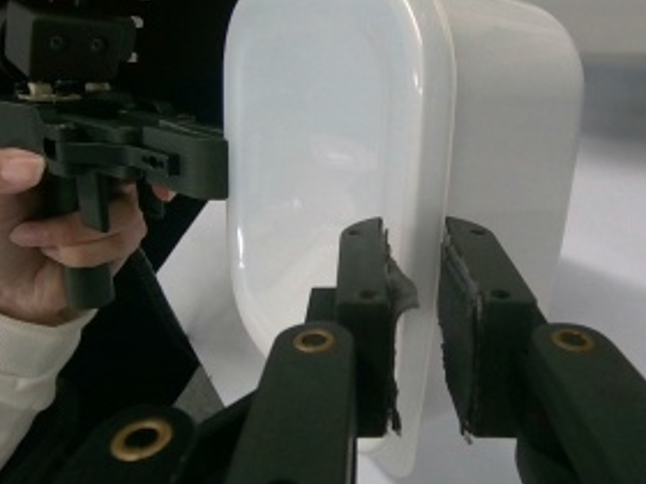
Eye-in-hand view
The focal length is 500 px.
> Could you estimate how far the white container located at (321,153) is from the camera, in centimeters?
15.0cm
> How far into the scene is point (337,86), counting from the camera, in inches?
5.1in
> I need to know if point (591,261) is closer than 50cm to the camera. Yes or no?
yes
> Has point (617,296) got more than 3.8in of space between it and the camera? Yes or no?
yes
